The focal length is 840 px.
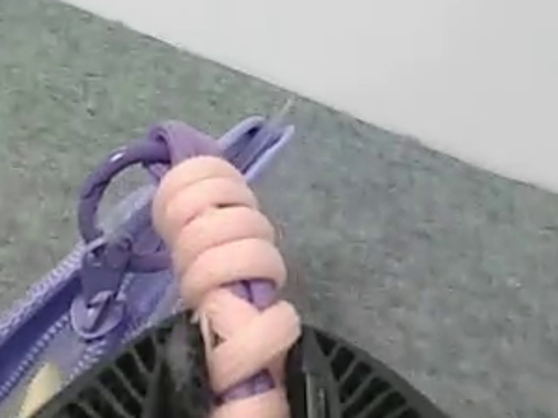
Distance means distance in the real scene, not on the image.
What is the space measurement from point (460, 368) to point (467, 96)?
0.198 metres

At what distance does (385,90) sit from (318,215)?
12.3 centimetres

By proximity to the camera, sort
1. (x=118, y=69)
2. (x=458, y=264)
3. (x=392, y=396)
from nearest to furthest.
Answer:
(x=392, y=396) → (x=458, y=264) → (x=118, y=69)

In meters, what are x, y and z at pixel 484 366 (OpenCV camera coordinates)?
(0.102, 0.078, 0.417)

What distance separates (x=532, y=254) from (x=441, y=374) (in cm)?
12.8

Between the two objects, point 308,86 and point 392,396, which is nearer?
point 392,396

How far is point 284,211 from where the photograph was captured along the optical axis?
0.467m

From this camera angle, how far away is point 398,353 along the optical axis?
0.408m

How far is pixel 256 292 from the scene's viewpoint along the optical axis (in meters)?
0.129

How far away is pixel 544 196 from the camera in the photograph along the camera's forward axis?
1.800ft

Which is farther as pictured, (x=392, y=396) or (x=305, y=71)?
(x=305, y=71)

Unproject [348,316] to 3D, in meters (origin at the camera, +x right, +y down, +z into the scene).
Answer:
(0.034, 0.053, 0.418)

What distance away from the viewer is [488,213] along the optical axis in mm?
517

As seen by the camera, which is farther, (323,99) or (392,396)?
(323,99)

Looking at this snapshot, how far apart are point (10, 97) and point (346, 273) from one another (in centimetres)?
21.5

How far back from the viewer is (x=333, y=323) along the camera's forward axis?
41.2 cm

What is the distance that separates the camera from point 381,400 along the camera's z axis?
0.349 ft

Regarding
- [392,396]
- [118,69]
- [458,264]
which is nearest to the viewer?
[392,396]

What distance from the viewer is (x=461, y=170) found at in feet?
1.796

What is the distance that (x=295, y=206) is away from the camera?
47.4 centimetres

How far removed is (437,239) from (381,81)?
0.122 m

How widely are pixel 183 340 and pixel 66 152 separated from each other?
35.7 centimetres

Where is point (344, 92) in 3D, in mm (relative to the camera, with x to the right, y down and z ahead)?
(44, -78, 559)
